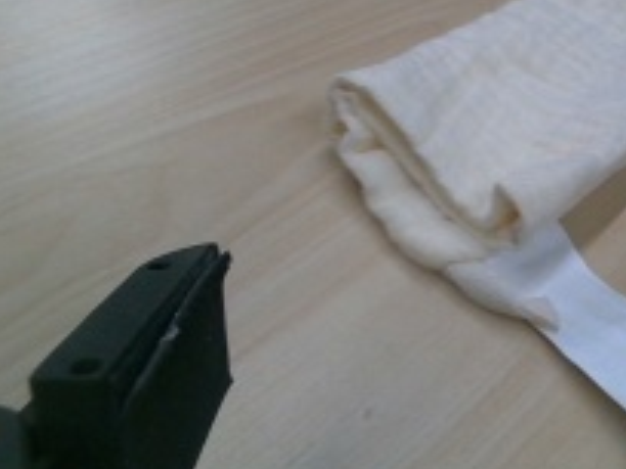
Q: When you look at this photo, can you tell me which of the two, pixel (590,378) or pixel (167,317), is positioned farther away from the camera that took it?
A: Pixel (590,378).
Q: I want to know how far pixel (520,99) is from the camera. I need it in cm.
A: 20.4 centimetres.
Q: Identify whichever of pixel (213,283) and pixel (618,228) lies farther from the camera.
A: Pixel (618,228).
